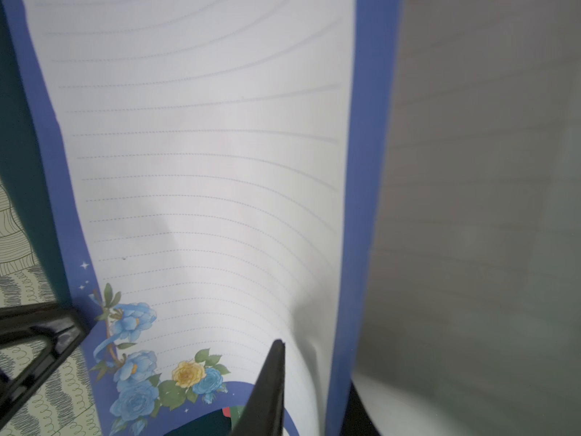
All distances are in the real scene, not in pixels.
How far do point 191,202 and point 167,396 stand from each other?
0.365ft

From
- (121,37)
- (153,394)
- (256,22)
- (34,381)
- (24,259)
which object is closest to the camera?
(256,22)

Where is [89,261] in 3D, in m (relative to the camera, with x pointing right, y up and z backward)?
(-0.094, -0.019, -0.119)

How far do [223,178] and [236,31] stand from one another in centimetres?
4.5

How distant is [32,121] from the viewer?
0.099m

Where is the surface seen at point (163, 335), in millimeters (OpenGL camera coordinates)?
(-68, -59, -135)

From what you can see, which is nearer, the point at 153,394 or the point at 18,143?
the point at 18,143

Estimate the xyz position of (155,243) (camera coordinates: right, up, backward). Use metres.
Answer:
(-0.064, -0.011, -0.119)

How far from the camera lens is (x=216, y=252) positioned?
0.385ft

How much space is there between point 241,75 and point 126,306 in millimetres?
119

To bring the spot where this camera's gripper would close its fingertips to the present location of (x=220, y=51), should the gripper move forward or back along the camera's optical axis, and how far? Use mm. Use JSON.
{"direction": "back", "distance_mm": 23}

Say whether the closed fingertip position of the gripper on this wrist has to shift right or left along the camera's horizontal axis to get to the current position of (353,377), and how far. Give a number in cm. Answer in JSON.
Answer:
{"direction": "right", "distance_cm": 2.2}

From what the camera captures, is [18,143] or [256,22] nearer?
[256,22]

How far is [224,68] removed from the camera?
0.245 feet

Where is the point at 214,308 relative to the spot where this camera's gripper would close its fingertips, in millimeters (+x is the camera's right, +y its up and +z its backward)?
(-45, 3, -39)

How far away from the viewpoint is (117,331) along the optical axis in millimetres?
129

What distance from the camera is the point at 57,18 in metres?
0.088

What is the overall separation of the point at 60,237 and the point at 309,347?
0.118m

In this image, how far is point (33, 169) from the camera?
102 mm

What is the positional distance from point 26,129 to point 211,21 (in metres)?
0.087

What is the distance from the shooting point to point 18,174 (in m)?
0.099

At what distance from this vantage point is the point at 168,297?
13.0 cm

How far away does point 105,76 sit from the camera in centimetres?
9.4

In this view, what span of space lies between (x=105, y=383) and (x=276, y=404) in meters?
0.123

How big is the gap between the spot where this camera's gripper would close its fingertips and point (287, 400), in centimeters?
2.3

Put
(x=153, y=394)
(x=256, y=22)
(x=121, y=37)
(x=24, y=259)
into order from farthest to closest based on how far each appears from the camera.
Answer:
(x=24, y=259), (x=153, y=394), (x=121, y=37), (x=256, y=22)
